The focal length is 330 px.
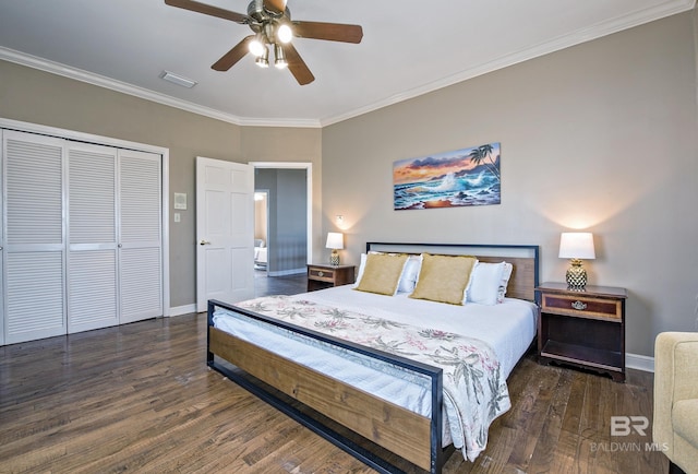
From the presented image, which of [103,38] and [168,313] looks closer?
[103,38]

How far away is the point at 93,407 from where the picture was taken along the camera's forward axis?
2.12m

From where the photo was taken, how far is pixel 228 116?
4996 millimetres

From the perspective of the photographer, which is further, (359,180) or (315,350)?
(359,180)

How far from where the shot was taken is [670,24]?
259 centimetres

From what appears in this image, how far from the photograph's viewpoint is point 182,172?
4562mm

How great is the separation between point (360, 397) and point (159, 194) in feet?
13.1

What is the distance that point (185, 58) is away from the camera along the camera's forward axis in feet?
11.0

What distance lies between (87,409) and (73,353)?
1.32 metres

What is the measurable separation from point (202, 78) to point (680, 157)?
4629 mm

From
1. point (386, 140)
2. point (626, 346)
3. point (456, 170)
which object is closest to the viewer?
point (626, 346)

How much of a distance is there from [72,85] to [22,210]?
148 cm

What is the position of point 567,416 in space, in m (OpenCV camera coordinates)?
(1.35, 1.10, 2.01)

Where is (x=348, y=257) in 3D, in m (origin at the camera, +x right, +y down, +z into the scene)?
(-0.01, 0.30, 4.87)

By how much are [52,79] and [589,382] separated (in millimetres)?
5858

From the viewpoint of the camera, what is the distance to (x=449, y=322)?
2.27 metres

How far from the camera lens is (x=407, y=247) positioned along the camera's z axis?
4137 mm

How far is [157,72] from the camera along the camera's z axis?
3.65 meters

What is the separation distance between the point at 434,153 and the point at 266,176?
5.57 metres

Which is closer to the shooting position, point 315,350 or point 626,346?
point 315,350

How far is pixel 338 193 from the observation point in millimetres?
4984

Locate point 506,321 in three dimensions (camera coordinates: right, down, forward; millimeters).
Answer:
(1136, 609, 2352)

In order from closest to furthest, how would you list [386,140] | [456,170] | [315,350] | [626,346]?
1. [315,350]
2. [626,346]
3. [456,170]
4. [386,140]
